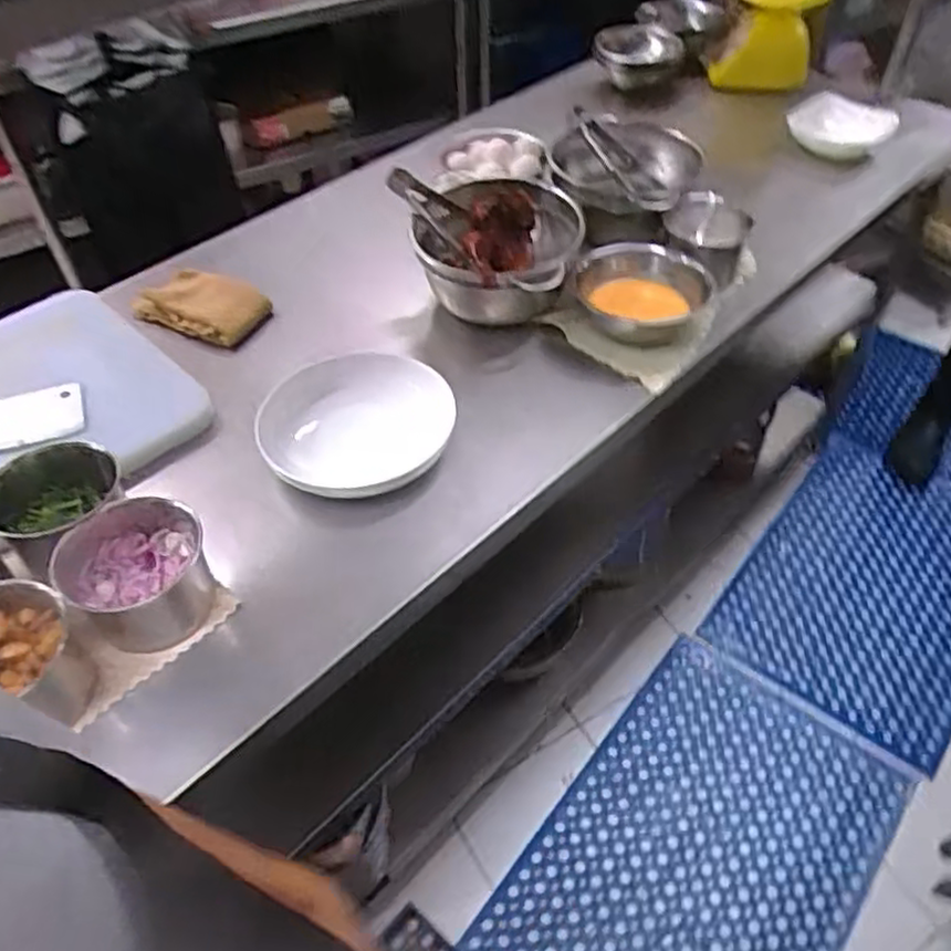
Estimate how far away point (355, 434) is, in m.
0.831
